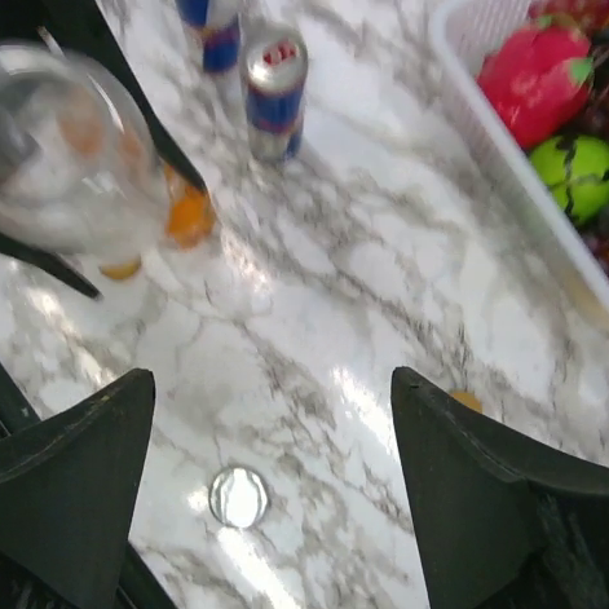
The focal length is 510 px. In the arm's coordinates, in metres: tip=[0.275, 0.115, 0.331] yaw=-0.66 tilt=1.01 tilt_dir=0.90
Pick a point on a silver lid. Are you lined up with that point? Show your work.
Silver lid: at (238, 495)
Spot straight below the gripper: (279, 384)
Offset right in the picture: about -0.038 m
Offset up in the picture: about -0.100 m
Picture right, in the arm's axes = (cos(yaw), sin(yaw)) = (cos(-0.66), sin(-0.66)) = (0.790, -0.613)
Picture up, in the arm's axes = (-sin(yaw), cos(yaw)) = (0.613, 0.790)
Move = offset right * picture right + offset up * picture up = -0.038 * (0.790, -0.613) + (-0.100) * (0.613, 0.790) = (-0.091, -0.056) m
Target = tip + move = (0.275, 0.115) + (-0.091, -0.056) = (0.184, 0.059) m
Length of the move = sqrt((-0.091)^2 + (-0.056)^2) = 0.107 m
Lined up (within 0.02 m)? 0.107 >= 0.02, so no
